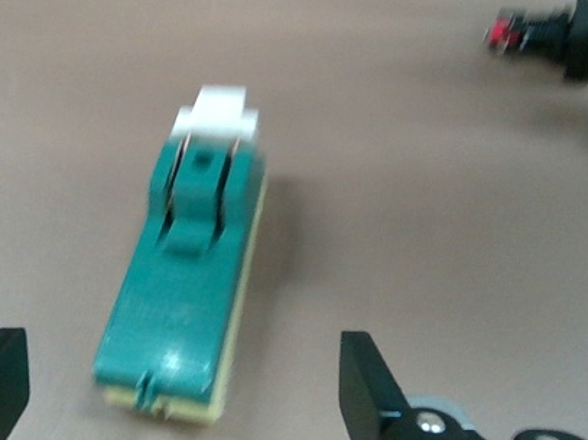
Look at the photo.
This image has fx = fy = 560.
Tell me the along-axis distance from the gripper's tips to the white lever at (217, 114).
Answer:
10.1 cm
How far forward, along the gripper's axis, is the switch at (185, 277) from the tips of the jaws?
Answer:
5.6 cm
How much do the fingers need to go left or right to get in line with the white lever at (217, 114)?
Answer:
right: 1.0 cm
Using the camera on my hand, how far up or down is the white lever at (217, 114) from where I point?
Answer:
up: 7.2 cm
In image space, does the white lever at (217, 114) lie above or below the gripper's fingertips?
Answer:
above
